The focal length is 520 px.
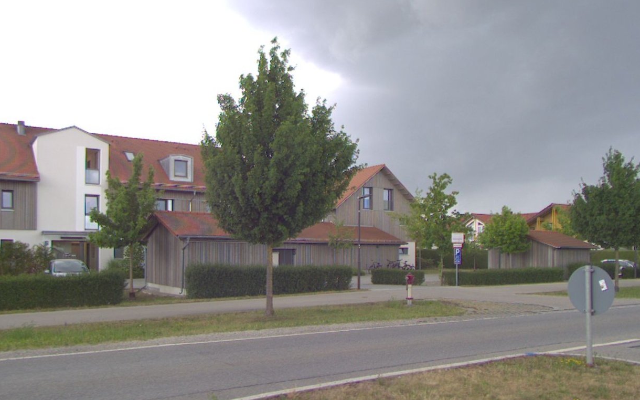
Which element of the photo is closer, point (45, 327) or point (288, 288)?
point (45, 327)

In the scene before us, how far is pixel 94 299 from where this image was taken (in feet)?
53.1

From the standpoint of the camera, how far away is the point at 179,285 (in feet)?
68.7

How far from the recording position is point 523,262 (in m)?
32.2

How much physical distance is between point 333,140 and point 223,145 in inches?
120

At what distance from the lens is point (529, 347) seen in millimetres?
7489

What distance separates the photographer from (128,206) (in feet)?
71.9

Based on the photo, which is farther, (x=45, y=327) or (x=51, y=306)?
(x=51, y=306)

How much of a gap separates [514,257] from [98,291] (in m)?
30.7

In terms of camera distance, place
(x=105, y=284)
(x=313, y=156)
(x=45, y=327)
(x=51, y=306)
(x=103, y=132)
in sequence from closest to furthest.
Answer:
(x=45, y=327)
(x=313, y=156)
(x=51, y=306)
(x=105, y=284)
(x=103, y=132)

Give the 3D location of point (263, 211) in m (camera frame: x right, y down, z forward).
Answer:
(-1.56, 0.30, 13.87)

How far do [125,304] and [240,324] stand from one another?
6.26 meters

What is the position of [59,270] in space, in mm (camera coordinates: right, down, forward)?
(-8840, 2246, 16502)

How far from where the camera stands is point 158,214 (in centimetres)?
2171

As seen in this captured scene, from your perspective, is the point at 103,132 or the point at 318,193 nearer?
the point at 318,193

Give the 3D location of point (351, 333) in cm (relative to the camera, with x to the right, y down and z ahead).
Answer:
(55, 228, 924)

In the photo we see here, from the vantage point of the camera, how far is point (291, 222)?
45.9 feet

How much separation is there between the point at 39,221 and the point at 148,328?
24.0 metres

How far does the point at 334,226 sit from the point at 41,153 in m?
22.4

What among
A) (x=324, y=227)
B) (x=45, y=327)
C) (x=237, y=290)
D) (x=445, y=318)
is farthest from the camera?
(x=324, y=227)

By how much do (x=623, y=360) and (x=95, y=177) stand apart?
31724 millimetres

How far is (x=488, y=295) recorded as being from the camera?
751 inches

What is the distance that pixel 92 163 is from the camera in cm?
3271
